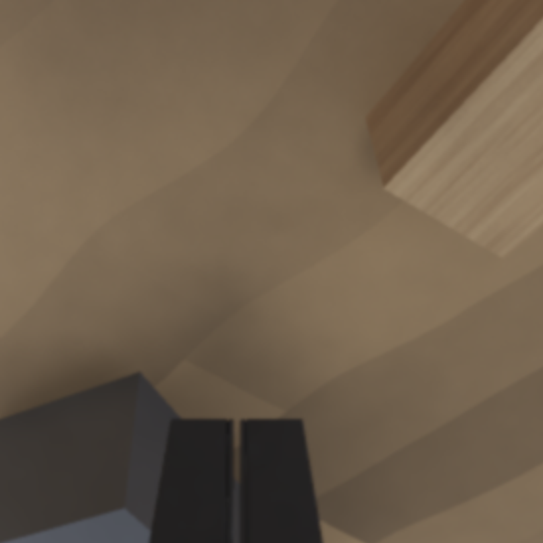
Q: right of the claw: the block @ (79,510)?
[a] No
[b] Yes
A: a
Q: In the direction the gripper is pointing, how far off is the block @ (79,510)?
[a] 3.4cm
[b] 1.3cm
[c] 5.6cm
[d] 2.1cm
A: a
